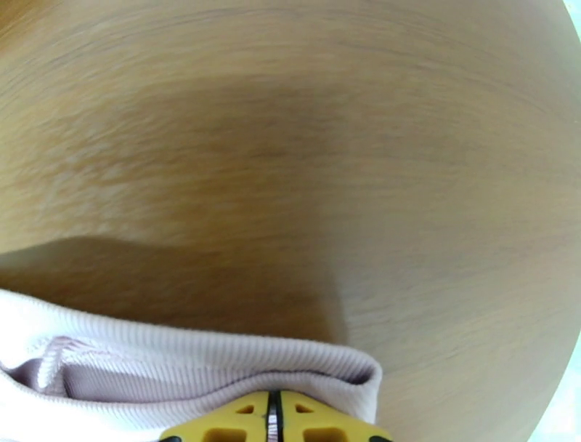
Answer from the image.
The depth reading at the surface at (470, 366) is 112 mm.
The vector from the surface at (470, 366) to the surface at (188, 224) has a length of 132 mm.
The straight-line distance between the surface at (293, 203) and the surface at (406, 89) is 49 mm.
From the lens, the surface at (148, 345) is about 73 mm away.
